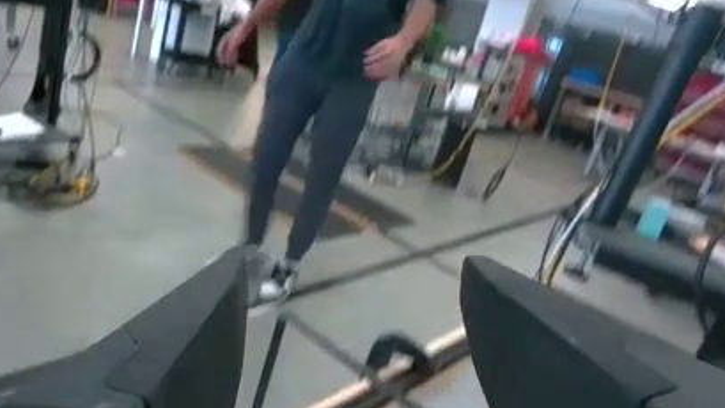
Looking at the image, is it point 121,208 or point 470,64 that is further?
point 470,64

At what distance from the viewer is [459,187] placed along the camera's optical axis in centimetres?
464.9

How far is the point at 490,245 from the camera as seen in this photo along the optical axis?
11.874 feet

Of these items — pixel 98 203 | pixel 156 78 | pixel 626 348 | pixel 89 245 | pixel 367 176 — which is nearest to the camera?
pixel 626 348

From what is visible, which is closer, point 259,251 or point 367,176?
point 259,251

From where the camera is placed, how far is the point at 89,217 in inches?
102.24

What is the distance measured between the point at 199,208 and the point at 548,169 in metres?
3.387

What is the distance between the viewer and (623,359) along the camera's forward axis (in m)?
0.070

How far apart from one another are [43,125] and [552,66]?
3818 millimetres

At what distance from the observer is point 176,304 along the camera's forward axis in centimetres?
8.1

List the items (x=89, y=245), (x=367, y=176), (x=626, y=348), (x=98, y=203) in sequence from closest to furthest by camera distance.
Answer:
1. (x=626, y=348)
2. (x=89, y=245)
3. (x=98, y=203)
4. (x=367, y=176)

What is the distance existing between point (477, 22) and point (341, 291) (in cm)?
303.2

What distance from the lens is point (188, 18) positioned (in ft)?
15.628

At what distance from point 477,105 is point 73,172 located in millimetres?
3065

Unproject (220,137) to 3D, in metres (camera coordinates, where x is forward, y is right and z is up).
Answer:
(4.264, -1.082, 0.506)

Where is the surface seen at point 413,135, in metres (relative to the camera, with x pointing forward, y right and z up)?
(4.676, 0.400, 0.555)

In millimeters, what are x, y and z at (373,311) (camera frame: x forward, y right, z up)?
(2518, 38, -459)

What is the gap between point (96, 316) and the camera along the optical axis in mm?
1960

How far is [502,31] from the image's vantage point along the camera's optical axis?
4728mm

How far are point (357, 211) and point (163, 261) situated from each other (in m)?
1.443

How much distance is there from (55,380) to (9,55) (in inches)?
173.23

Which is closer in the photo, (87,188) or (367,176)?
(87,188)

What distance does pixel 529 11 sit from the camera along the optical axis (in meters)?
4.681
